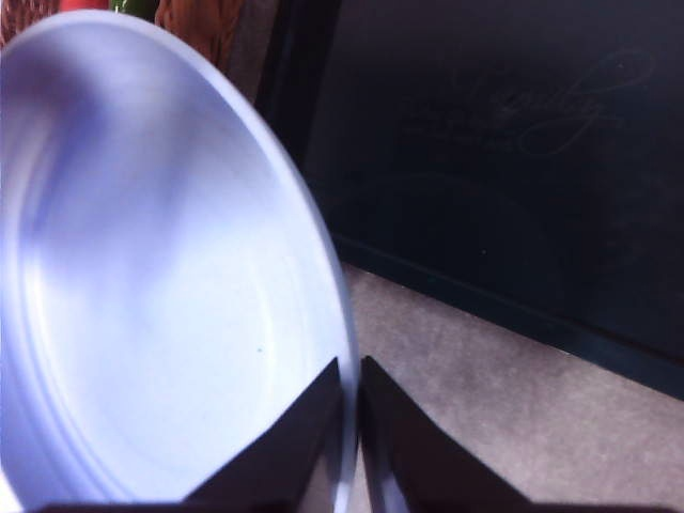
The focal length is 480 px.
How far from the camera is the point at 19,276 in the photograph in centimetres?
21.4

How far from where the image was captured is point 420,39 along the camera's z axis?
0.215 metres

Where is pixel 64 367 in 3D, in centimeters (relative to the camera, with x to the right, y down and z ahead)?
(-12.7, 5.0, 21.4)

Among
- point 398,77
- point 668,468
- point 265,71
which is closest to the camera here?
point 668,468

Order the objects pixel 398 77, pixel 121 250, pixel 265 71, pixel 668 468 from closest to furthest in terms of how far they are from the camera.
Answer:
pixel 668 468 < pixel 121 250 < pixel 398 77 < pixel 265 71

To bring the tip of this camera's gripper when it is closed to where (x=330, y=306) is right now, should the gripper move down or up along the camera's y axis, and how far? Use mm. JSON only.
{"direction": "up", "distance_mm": 17}

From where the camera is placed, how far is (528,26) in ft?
0.618

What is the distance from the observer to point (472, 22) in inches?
7.92

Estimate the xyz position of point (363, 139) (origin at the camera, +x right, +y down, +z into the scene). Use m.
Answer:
(0.006, -0.055, 0.228)

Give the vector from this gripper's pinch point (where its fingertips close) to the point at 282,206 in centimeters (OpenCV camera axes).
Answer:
(-2.2, -4.4, 2.5)

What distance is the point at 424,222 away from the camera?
20.8 cm

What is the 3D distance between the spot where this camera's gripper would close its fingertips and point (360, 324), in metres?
0.106

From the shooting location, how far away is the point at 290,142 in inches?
9.96

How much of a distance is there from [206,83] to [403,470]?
12.2 centimetres

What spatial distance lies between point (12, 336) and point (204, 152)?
0.136 meters

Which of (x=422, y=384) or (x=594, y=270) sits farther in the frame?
(x=422, y=384)

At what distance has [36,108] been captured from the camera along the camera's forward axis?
180 millimetres

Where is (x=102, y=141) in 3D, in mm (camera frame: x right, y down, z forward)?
(-95, -43, 184)

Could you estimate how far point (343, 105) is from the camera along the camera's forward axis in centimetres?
23.6

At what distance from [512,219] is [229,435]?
13.2cm

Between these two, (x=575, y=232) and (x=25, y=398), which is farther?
(x=25, y=398)

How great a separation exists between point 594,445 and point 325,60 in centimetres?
20.6

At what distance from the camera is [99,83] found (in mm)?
167

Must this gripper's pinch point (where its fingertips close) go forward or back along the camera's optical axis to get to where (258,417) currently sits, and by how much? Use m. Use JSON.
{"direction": "forward", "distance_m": 0.041}

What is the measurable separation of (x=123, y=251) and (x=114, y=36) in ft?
0.271

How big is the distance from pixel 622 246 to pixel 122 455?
0.211 meters

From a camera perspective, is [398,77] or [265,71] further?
[265,71]
